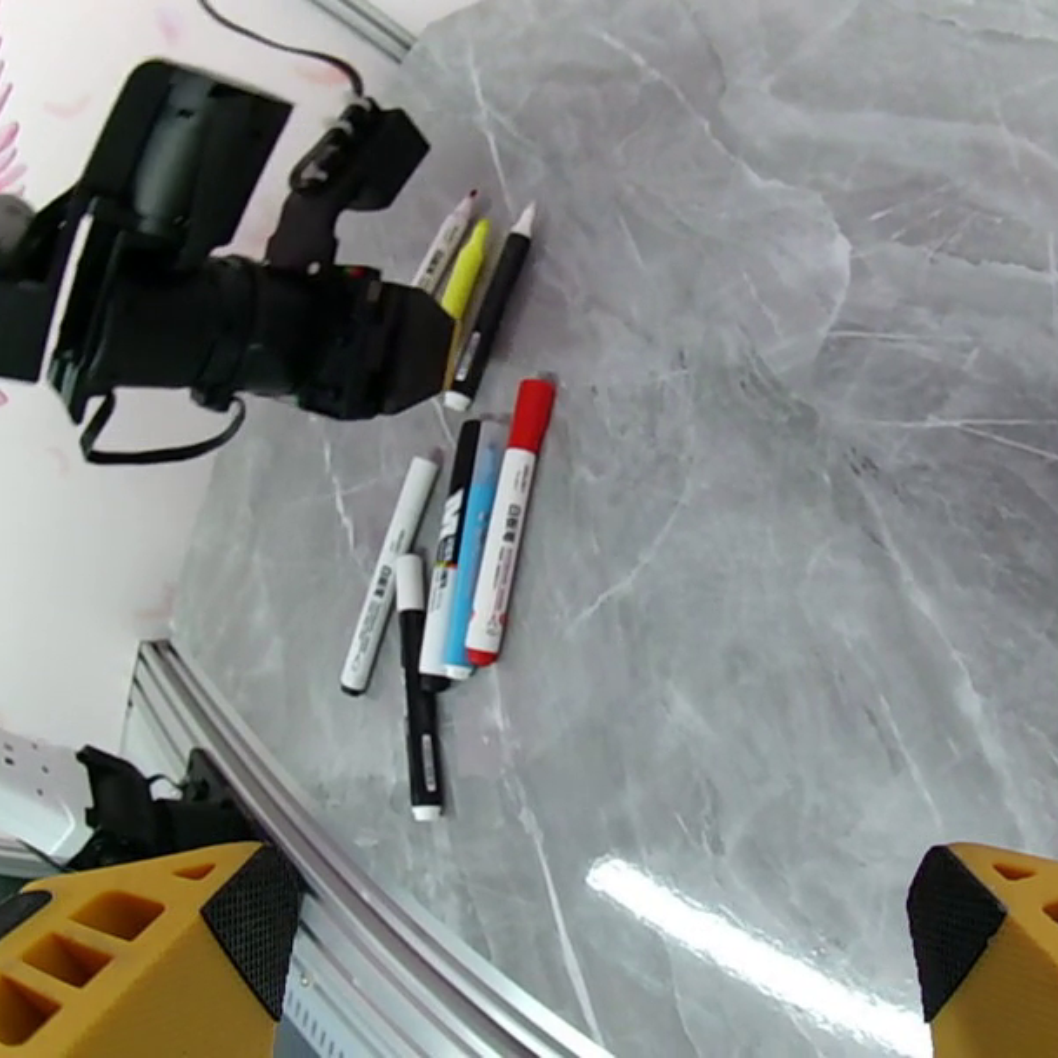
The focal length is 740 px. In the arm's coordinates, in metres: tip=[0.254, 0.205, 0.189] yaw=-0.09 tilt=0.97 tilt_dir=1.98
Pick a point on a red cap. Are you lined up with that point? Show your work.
Red cap: pixel (538, 390)
Where the gripper would land if lowered straight down: (901, 808)
Gap right in the image ≈ -0.155 m
Gap up in the image ≈ 0.206 m
Image right, in the arm's axes = (cos(yaw), sin(yaw)) = (cos(-0.09), sin(-0.09)) = (0.996, -0.090)
Image up, in the arm's axes = (-sin(yaw), cos(yaw)) = (0.090, 0.996)
Move = gap right × image right + gap up × image up = -0.155 × (0.996, -0.090) + 0.206 × (0.090, 0.996) = (-0.136, 0.219) m
Target = tip + move = (0.254, 0.205) + (-0.136, 0.219) = (0.118, 0.424) m
Distance to move = √((-0.136)² + 0.219²) = 0.258 m
Lined up (within 0.02 m)? 0.258 ≥ 0.02, so no
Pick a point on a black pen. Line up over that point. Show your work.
Black pen: pixel (421, 710)
Where the gripper would land if lowered straight down: (901, 808)
Gap right in the image ≈ -0.235 m
Gap up in the image ≈ 0.051 m
Image right, in the arm's axes = (cos(yaw), sin(yaw)) = (cos(-0.09), sin(-0.09)) = (0.996, -0.090)
Image up, in the arm's axes = (-sin(yaw), cos(yaw)) = (0.090, 0.996)
Move = gap right × image right + gap up × image up = -0.235 × (0.996, -0.090) + 0.051 × (0.090, 0.996) = (-0.229, 0.072) m
Target = tip + move = (0.254, 0.205) + (-0.229, 0.072) = (0.025, 0.277) m
Distance to move = √((-0.229)² + 0.072²) = 0.240 m
Lined up before moving (within 0.02 m)? 0.240 ≥ 0.02, so no
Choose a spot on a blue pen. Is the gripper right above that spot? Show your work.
Blue pen: pixel (495, 432)
Where the gripper would land if lowered straight down: (901, 808)
Gap right in the image ≈ -0.186 m
Gap up in the image ≈ 0.193 m
Image right, in the arm's axes = (cos(yaw), sin(yaw)) = (cos(-0.09), sin(-0.09)) = (0.996, -0.090)
Image up, in the arm's axes = (-sin(yaw), cos(yaw)) = (0.090, 0.996)
Move = gap right × image right + gap up × image up = -0.186 × (0.996, -0.090) + 0.193 × (0.090, 0.996) = (-0.168, 0.209) m
Target = tip + move = (0.254, 0.205) + (-0.168, 0.209) = (0.086, 0.414) m
Distance to move = √((-0.168)² + 0.209²) = 0.268 m
Lined up (within 0.02 m)? 0.268 ≥ 0.02, so no
